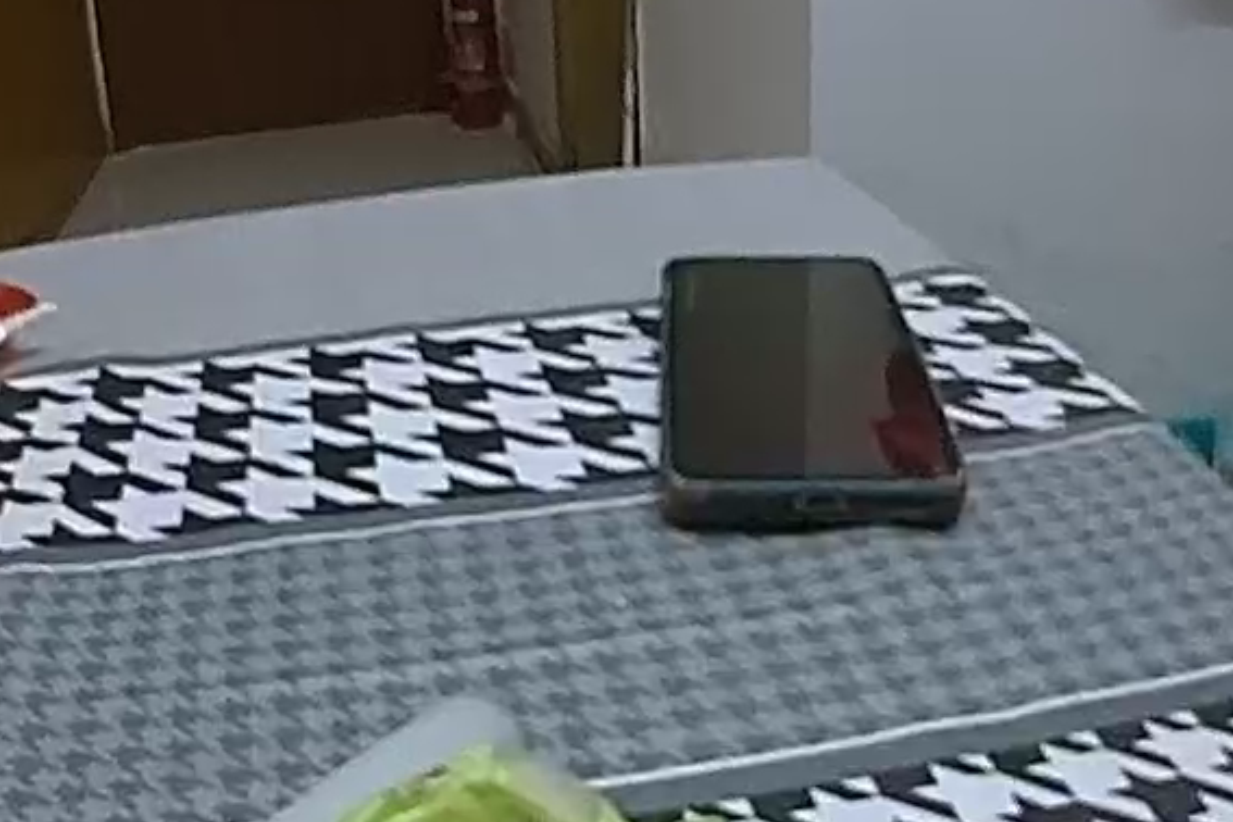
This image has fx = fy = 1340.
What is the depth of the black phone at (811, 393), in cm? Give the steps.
Real size: about 7.6 cm
Edge pixels: (664, 393), (936, 393)
Size in pixels = 936 - 664 = 272 px
Distance = focal length * real size / size in pixels = 1340 * 7.6 / 272 = 37.4 cm
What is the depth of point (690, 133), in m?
1.837
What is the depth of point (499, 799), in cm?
19.7
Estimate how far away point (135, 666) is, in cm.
29.1
